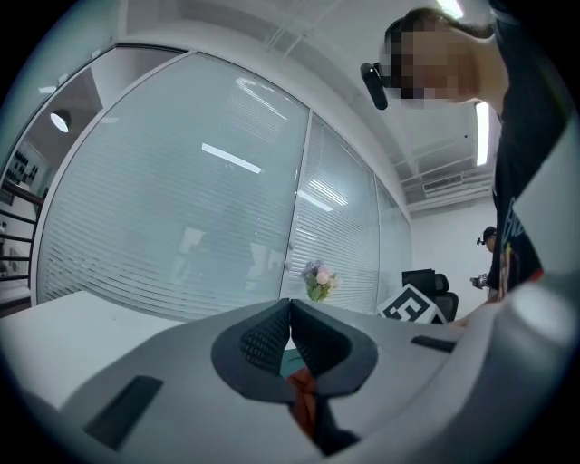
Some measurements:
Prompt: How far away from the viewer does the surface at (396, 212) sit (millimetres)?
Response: around 2003 mm

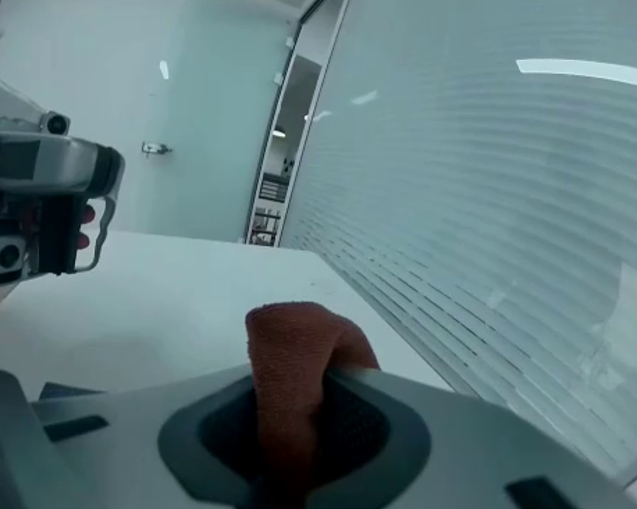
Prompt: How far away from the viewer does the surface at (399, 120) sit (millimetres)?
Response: around 426 mm

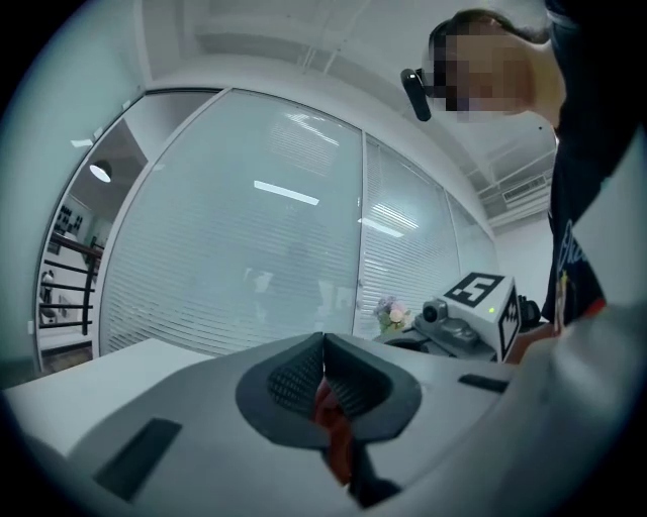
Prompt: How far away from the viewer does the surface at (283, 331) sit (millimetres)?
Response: around 539 mm

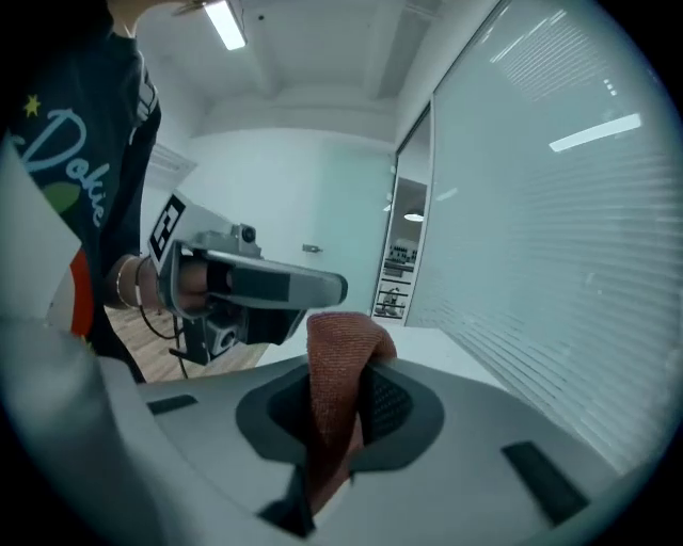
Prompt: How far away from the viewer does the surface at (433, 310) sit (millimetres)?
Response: around 728 mm

